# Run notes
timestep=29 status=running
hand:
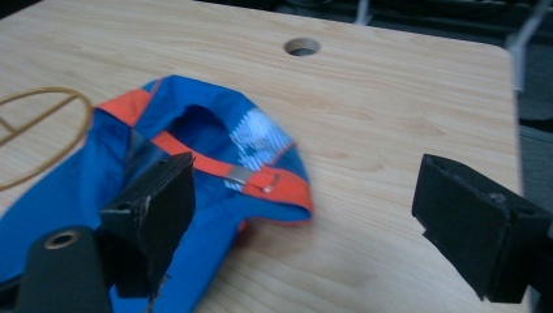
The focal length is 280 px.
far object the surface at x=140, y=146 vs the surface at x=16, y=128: the surface at x=16, y=128
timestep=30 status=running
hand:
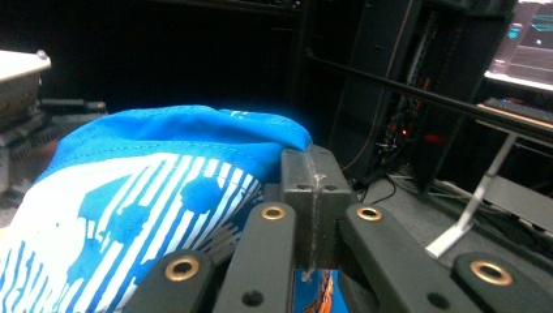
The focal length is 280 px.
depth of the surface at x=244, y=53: 134.1cm
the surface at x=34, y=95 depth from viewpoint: 24.3cm
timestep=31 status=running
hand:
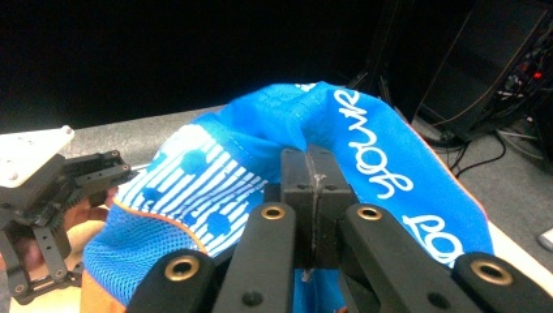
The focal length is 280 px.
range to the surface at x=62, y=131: 22.3cm
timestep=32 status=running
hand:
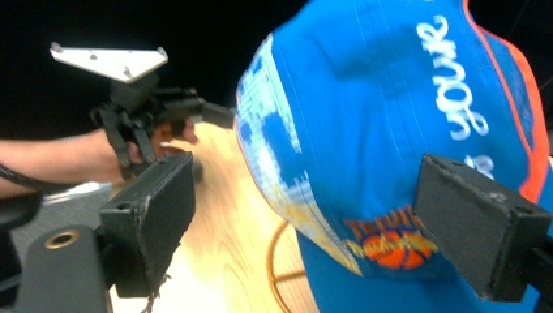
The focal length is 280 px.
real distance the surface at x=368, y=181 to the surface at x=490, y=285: 6.5cm
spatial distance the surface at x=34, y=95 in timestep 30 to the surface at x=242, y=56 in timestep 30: 117.7cm
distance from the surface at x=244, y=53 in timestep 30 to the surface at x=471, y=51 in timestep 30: 119.1cm
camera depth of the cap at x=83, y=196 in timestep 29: 22.3cm
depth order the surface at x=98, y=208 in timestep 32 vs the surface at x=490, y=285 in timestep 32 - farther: the surface at x=98, y=208 in timestep 32
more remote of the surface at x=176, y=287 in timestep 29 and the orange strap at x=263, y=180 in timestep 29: the orange strap at x=263, y=180 in timestep 29
